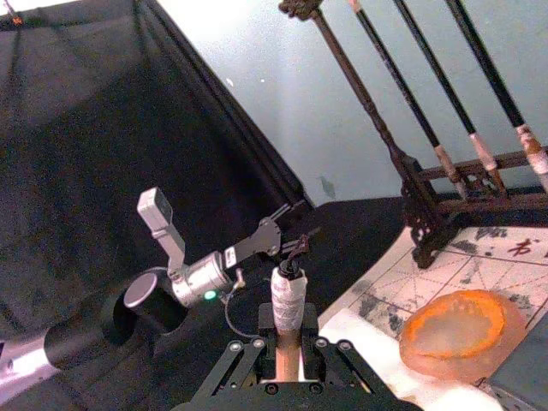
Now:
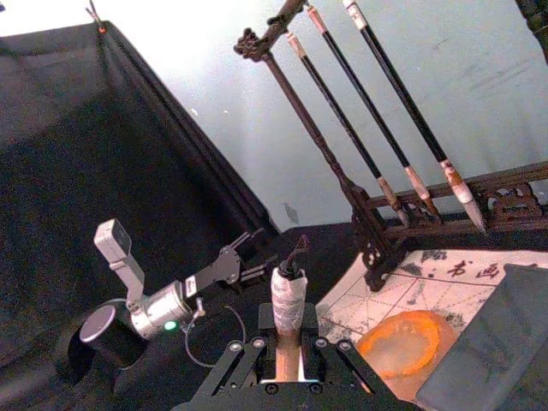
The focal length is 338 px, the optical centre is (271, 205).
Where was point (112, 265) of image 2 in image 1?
[155, 234]
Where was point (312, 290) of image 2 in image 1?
[354, 265]
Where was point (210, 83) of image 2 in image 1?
[247, 49]
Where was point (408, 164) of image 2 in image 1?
[473, 131]
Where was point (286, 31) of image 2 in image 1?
out of view
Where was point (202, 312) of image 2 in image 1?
[242, 284]
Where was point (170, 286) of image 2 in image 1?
[210, 256]
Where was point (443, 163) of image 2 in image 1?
[520, 129]
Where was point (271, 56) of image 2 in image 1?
[321, 12]
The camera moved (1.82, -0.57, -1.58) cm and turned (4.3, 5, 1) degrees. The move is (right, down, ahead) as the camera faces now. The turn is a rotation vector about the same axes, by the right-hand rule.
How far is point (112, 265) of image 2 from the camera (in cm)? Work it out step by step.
In image 1: (155, 234)
Lens distortion: small
Corrected for the turn = (155, 234) rotated by (-4.3, -5, -1) degrees = (120, 264)
Disparity in x = 120 − 112 = 8 px, too small to triangulate
Depth ≈ 43.0 cm
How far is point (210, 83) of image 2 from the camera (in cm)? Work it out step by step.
In image 1: (247, 49)
Lens distortion: small
Corrected for the turn = (247, 49) rotated by (-4.3, -5, -1) degrees = (216, 78)
Disparity in x = 216 − 210 = 6 px, too small to triangulate
Depth ≈ 83.9 cm
